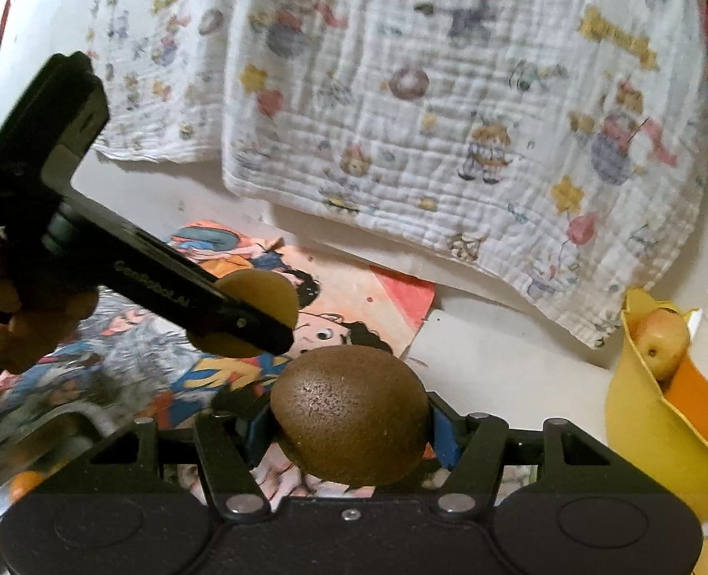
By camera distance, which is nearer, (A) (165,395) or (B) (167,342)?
(A) (165,395)

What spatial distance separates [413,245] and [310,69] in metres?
0.198

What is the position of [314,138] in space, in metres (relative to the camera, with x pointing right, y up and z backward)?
(-0.037, 0.143, -0.325)

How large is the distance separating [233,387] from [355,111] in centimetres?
26.0

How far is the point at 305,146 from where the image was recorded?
1.078 ft

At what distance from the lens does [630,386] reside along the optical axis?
0.183 meters

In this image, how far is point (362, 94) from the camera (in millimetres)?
297

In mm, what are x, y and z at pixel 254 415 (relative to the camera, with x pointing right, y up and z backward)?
(-32, -41, -108)

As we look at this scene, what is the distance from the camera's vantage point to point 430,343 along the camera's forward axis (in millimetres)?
326

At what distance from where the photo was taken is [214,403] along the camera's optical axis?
0.784ft

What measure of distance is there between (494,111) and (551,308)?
17.7cm

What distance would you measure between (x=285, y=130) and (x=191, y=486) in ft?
1.008

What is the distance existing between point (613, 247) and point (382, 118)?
22.9 cm

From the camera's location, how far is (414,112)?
0.287 meters

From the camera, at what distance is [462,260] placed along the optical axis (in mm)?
323

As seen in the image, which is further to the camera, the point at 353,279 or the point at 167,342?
the point at 353,279

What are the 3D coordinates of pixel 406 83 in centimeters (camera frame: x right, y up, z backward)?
(4.5, 17.9, -27.7)

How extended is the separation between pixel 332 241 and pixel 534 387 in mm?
249

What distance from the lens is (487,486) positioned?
58mm

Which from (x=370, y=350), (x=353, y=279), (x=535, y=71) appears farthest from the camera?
(x=353, y=279)

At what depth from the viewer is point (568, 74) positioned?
0.207 meters

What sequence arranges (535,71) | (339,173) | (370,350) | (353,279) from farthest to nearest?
(353,279), (339,173), (535,71), (370,350)

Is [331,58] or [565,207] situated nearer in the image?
[565,207]
